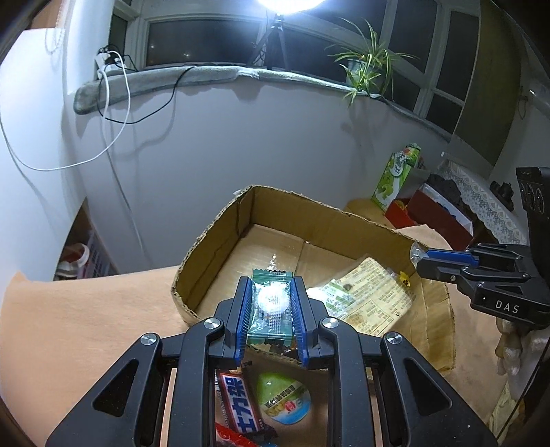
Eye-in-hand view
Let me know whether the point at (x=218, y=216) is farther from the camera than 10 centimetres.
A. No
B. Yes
B.
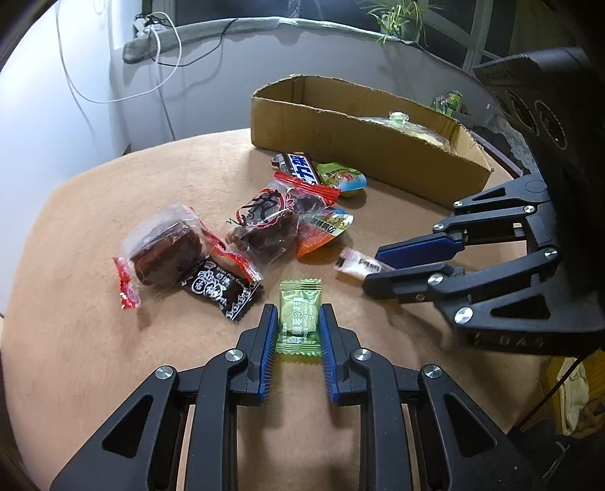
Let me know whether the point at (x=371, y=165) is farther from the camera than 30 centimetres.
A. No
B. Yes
A.
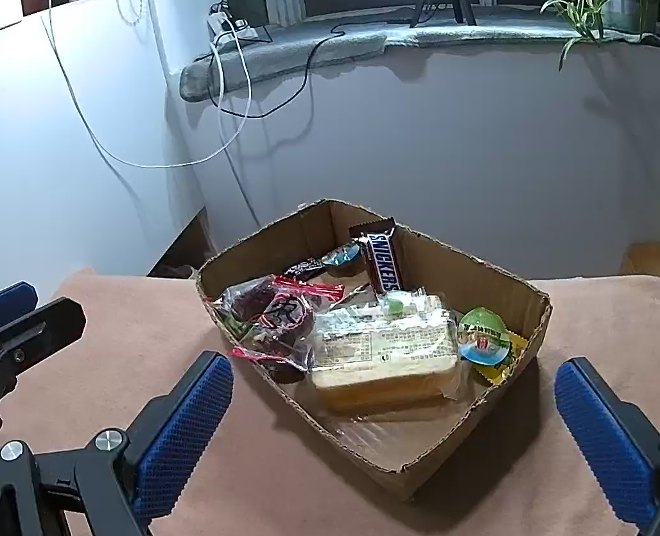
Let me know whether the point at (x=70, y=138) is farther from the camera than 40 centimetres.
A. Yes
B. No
A.
